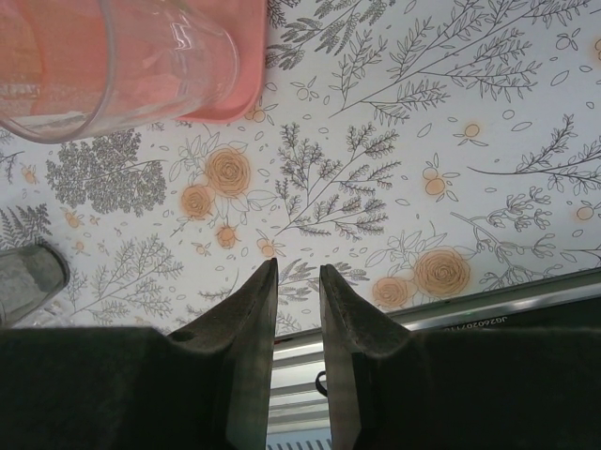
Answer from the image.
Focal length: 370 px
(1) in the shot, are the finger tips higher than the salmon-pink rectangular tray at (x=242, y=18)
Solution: no
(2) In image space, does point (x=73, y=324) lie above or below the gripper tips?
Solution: below
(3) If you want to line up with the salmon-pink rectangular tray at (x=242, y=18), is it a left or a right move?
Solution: left
